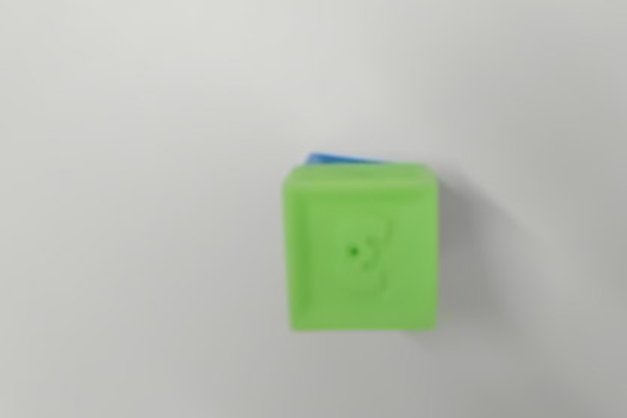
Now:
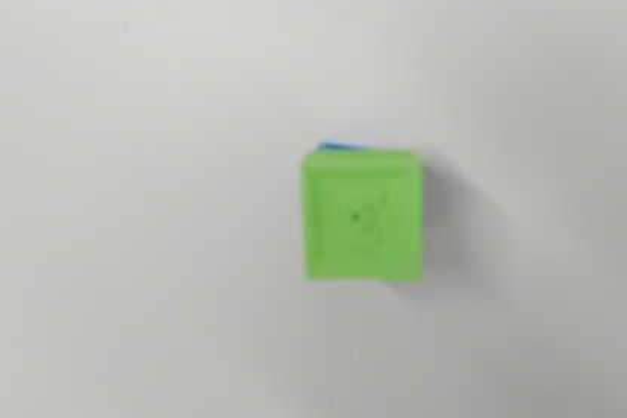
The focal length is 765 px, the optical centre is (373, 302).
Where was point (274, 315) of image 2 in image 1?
[257, 361]
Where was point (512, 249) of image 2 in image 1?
[543, 282]
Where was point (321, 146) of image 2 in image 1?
[312, 158]
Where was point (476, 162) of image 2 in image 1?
[500, 179]
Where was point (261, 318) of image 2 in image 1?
[241, 364]
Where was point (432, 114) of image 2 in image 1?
[447, 120]
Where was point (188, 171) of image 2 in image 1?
[152, 190]
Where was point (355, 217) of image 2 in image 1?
[353, 252]
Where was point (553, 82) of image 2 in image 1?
[595, 81]
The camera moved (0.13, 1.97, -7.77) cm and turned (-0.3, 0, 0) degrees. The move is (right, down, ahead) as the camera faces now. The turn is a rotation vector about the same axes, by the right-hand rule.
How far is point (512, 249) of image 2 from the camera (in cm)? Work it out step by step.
Same point in image 1: (543, 282)
Lens distortion: small
Without the rotation = (543, 282) rotated by (0.3, 0, 0) degrees = (543, 278)
Parallax in x = 543 - 512 = 31 px
Pixels from centre = 543 - 373 = 170 px
Depth = (focal length · move right - pixels from centre · move ahead) / parallax = (765 · 0.13 - 170 · (-7.77)) / 31 = (99.45 - (-1320.9)) / 31 = 1420.35 / 31 = 45.8 cm
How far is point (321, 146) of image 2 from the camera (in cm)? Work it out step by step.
Same point in image 1: (312, 158)
Lens distortion: small
Without the rotation = (312, 158) rotated by (0.3, 0, 0) degrees = (312, 154)
Parallax in x = 312 - 321 = -9 px, too small to triangulate
Depth by eye ≈ 43.0 cm
